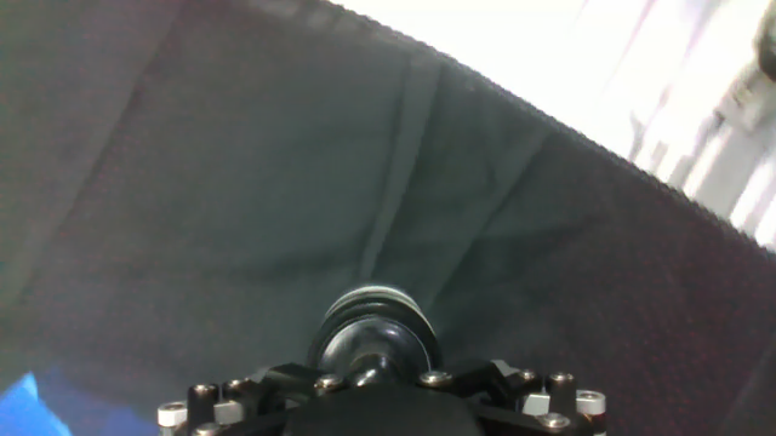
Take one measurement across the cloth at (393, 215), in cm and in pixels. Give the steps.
True span: about 46.7 cm
Edge pixels: (23, 201), (732, 228)
Apparent span = sqrt((732 - 23)^2 + (228 - 201)^2) = 710 px
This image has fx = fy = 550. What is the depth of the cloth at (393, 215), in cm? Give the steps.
Distance = focal length * true span / apparent span = 550 * 46.7 / 710 = 36.2 cm
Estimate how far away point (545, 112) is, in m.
0.365
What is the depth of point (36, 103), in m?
0.356
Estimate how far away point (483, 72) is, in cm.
36.5
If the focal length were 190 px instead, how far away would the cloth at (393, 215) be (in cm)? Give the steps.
Distance = focal length * true span / apparent span = 190 * 46.7 / 710 = 12.5 cm
